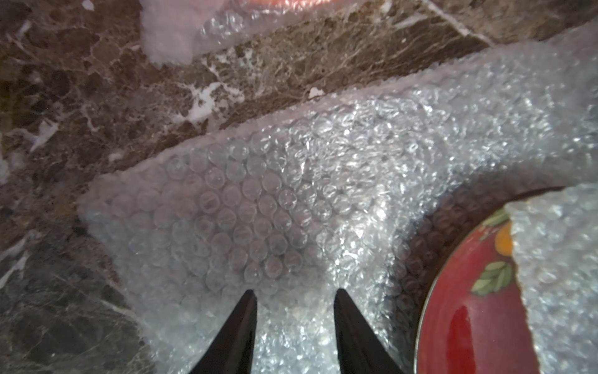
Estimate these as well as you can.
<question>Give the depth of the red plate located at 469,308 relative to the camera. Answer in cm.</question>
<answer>Roughly 12.0 cm from the viewpoint.</answer>
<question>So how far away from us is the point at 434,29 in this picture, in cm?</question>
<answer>12.7 cm.</answer>
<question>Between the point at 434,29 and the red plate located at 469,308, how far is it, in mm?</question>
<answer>Looks like 155 mm.</answer>
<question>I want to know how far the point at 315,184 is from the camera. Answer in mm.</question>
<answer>Close to 124 mm.</answer>
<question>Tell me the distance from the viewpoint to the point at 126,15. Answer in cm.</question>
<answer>I'd say 12.3 cm.</answer>
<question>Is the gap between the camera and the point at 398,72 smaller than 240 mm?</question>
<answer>yep</answer>
